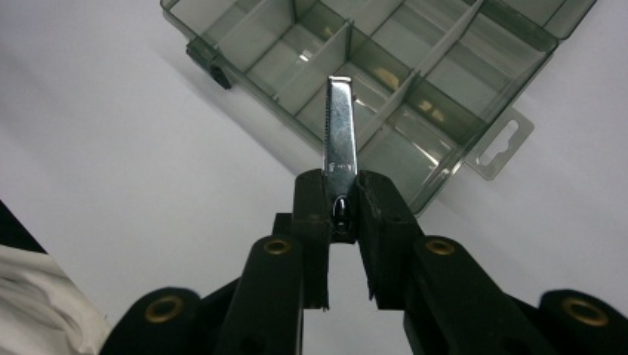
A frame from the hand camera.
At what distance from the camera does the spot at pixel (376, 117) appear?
176 millimetres
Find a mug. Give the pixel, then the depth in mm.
No mug in view, so I can't say.
